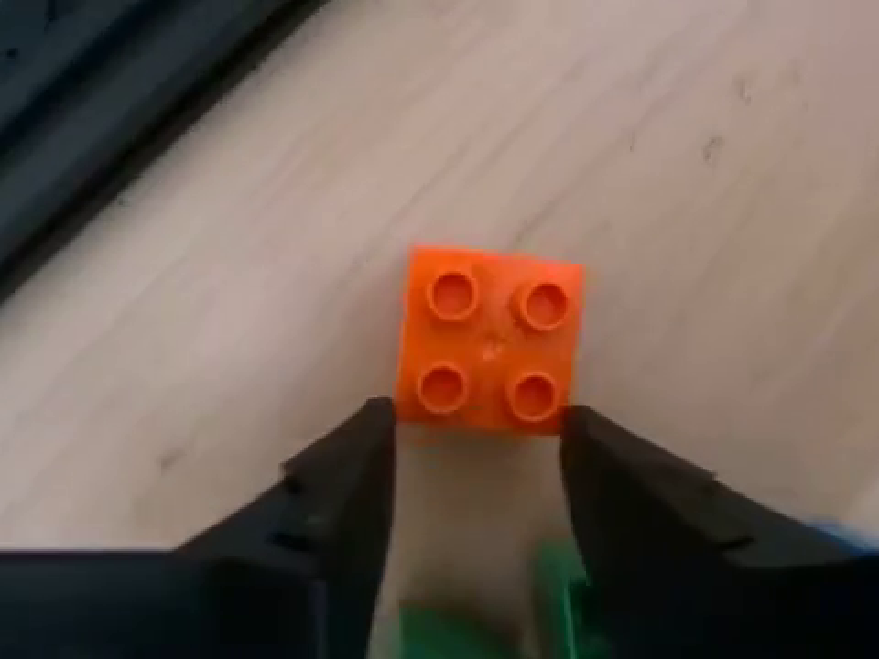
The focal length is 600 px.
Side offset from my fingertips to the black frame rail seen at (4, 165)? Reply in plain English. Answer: Measured left/right from the fingertips, the black frame rail seen at (4, 165) sits 8.6 centimeters to the left.
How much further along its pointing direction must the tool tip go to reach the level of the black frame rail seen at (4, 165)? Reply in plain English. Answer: The black frame rail seen at (4, 165) lies ahead of the gripper tips, along the gripper axis, by 1.2 centimeters.
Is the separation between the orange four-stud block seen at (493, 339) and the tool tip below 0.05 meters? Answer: yes
